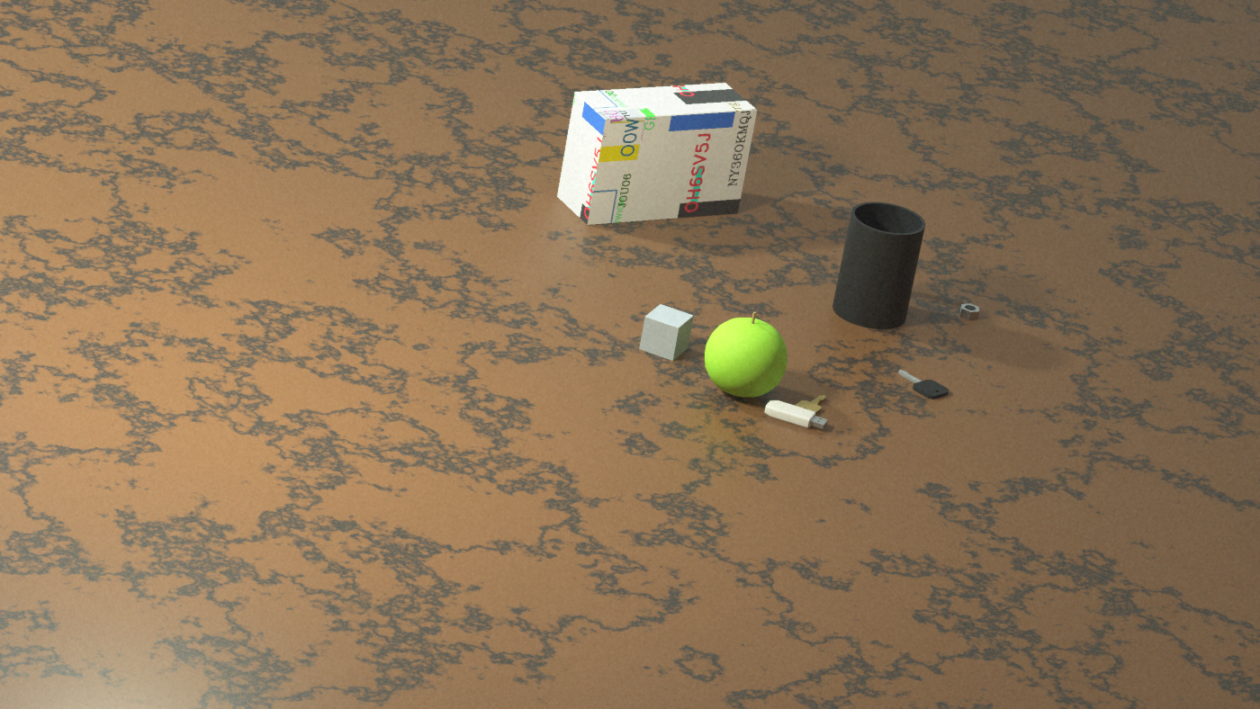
(1) Give me the depth of the box at (656, 153).
Solution: approximately 4.23 m
(2) Are the camera and the USB stick at (794, 415) less than 8 m apart? True or false?
Solution: true
(3) Say the depth of the nut at (969, 311).
Solution: approximately 4.17 m
(4) Between the USB stick at (794, 415) and the box at (656, 153), how far is it?
Solution: approximately 0.40 m
(5) What is the distance between the camera and the mug at (878, 265)?
Solution: approximately 4.10 m
(6) Tell me the distance from the camera to the surface at (345, 664).
Solution: approximately 3.45 m
(7) Next, the distance between the mug at (878, 265) and the surface at (723, 359).
Solution: approximately 0.24 m
(8) The surface at (691, 566) and the surface at (624, 206): which of them is farther from the lens?
Solution: the surface at (624, 206)
